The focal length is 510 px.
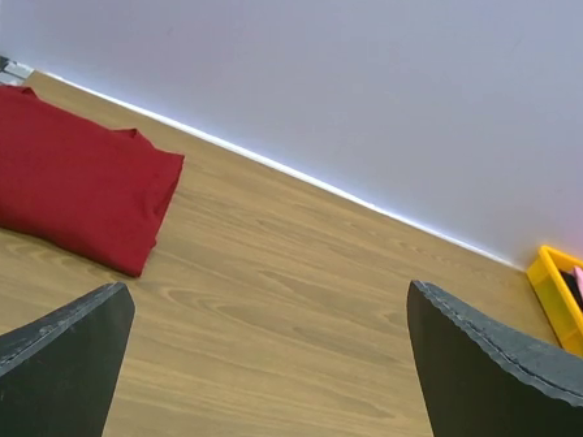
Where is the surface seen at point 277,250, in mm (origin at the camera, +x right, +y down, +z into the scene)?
(-18, 43, 678)

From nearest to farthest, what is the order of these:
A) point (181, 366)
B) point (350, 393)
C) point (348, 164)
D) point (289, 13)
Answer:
point (181, 366) < point (350, 393) < point (289, 13) < point (348, 164)

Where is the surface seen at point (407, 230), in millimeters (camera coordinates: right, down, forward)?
(199, 22, 873)

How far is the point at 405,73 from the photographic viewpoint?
0.744 m

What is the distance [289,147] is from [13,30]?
423 millimetres

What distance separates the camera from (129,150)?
0.640 metres

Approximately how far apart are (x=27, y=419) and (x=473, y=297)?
32.06 inches

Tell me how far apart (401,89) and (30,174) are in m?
0.513

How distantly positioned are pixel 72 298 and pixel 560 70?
71.6 cm

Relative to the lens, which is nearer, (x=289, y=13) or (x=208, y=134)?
(x=289, y=13)

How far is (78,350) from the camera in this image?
0.364ft

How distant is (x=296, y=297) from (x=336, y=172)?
288 millimetres

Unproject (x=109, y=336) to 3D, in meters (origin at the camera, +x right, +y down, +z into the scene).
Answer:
(-0.047, 0.031, 0.130)

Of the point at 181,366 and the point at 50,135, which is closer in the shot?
the point at 181,366

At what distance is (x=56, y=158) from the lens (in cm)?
57.4

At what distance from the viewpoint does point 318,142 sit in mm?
816

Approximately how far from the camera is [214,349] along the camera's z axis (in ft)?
1.715

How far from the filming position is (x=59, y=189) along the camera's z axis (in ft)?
1.768

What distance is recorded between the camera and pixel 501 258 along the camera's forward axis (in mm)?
969

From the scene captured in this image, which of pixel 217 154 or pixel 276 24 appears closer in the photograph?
pixel 276 24

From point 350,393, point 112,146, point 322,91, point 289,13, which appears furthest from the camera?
point 322,91

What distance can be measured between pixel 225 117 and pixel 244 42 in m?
0.121

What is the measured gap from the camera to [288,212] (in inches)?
29.49
